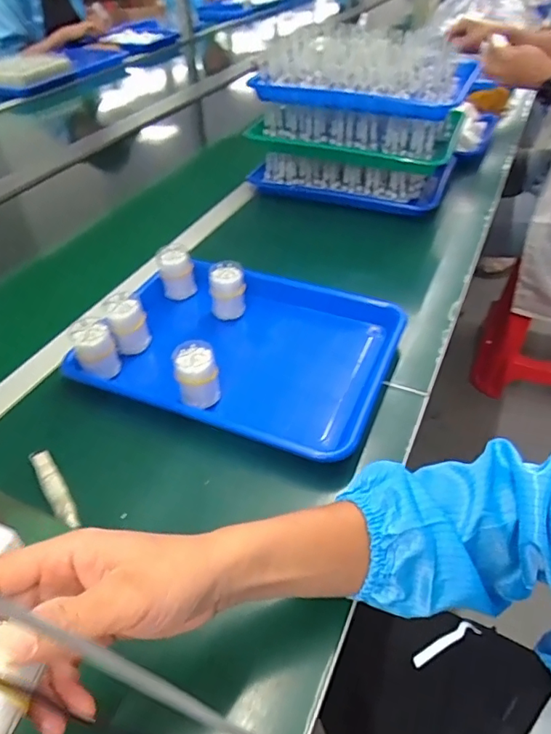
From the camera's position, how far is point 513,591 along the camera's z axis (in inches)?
15.19

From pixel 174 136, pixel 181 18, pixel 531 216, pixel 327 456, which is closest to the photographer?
pixel 327 456

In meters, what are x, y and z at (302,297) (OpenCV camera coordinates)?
(0.034, -0.088, 0.643)

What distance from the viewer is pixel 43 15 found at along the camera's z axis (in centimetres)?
199.9

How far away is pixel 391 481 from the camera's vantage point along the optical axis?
35.2 centimetres

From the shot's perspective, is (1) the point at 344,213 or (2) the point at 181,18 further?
(2) the point at 181,18

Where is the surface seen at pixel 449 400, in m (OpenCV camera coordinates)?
(0.511, 0.097, 1.494)

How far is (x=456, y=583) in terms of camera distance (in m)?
0.340

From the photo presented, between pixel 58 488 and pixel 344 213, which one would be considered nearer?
pixel 58 488

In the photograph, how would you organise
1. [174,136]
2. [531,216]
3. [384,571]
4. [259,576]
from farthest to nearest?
[174,136] → [531,216] → [384,571] → [259,576]

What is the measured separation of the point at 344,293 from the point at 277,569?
388 millimetres

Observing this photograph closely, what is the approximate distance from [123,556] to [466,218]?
0.782 m

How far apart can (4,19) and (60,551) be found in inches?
89.28

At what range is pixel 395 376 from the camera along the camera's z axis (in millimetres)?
555

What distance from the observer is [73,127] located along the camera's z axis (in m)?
2.260

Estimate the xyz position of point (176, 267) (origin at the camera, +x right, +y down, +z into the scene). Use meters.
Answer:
(-0.124, -0.125, 0.635)

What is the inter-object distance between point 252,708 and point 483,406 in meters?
1.343

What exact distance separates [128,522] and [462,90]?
808mm

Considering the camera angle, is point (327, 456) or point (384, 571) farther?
point (327, 456)

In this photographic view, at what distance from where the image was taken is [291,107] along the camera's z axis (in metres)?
0.842

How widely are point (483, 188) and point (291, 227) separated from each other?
373mm

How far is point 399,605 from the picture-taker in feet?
1.140

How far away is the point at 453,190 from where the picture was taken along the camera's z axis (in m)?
0.890
